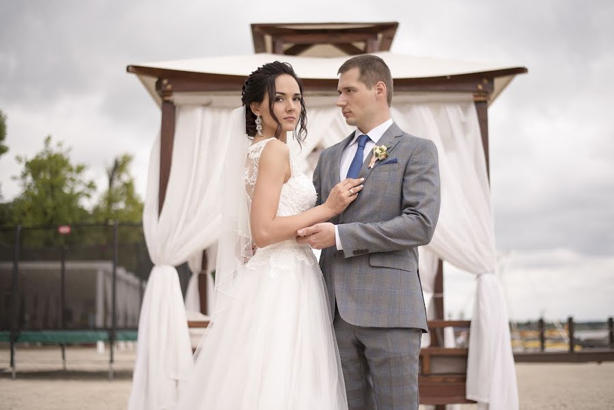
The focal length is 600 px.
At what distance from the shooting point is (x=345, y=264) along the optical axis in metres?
2.85

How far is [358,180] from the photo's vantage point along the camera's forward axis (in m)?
2.81

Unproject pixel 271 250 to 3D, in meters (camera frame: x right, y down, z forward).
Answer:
(-0.18, 0.22, 2.97)

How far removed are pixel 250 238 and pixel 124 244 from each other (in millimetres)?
7730

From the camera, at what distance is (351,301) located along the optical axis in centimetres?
280

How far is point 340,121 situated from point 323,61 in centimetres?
78

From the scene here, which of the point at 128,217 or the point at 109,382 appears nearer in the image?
the point at 109,382

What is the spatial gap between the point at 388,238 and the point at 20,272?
11374 millimetres

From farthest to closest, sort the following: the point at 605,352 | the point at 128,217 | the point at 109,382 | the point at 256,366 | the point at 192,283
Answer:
the point at 128,217 > the point at 605,352 > the point at 109,382 > the point at 192,283 > the point at 256,366

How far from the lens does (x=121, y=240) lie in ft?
79.1

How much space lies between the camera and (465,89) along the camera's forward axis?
5.64 meters

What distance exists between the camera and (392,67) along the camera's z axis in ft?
19.0

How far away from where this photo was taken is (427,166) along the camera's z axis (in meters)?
2.80

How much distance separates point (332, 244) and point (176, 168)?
3217mm

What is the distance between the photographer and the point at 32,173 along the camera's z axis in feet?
58.6

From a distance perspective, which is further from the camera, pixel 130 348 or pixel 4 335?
pixel 130 348

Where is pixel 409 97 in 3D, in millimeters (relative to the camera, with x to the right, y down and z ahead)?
(964, -1012, 5680)

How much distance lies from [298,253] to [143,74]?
3.36 meters

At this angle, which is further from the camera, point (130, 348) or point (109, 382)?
point (130, 348)

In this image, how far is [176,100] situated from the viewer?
5699 mm

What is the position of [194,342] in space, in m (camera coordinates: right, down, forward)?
(-1.03, 1.25, 5.50)

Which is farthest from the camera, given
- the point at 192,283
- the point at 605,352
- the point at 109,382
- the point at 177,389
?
the point at 605,352

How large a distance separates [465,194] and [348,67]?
2.94 meters
